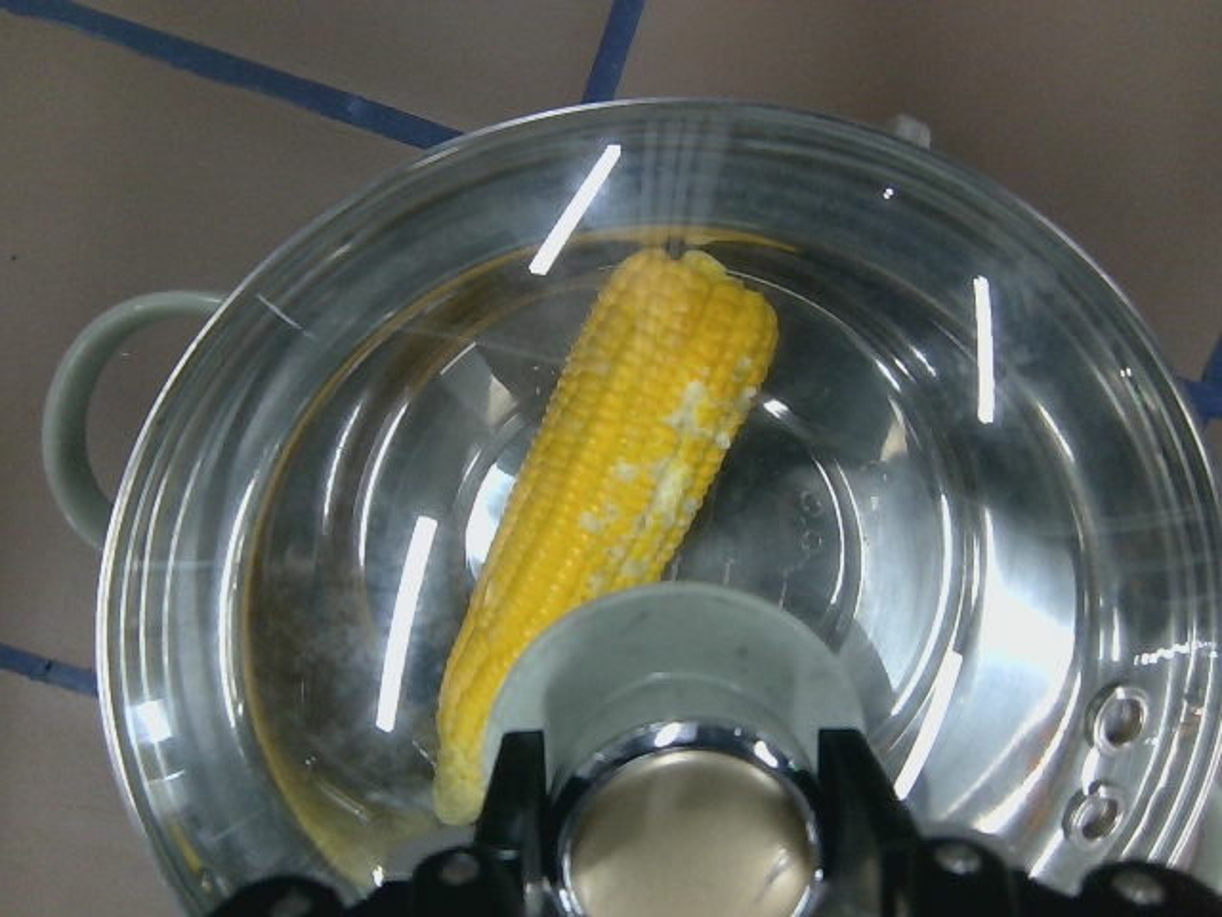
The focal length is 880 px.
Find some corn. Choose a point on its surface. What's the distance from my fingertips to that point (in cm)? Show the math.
Where the fingertips would meet: at (682, 784), depth ≈ 16.0 cm
Corn: at (663, 373), depth ≈ 22.6 cm
Forward = object depth - fingertip depth = 22.6 - 16.0 = 6.6 cm
Right of the fingertips ≈ 0.0 cm
Down from the fingertips ≈ -8.0 cm
Distance = sqrt(forward^2 + right^2 + down^2) = sqrt(6.6^2 + 0.0^2 + (-8.0)^2) = 10.4 cm
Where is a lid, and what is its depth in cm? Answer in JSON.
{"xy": [965, 482], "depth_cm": 24.8}
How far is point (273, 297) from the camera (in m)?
0.185
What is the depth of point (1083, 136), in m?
0.304
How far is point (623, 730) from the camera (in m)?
0.138
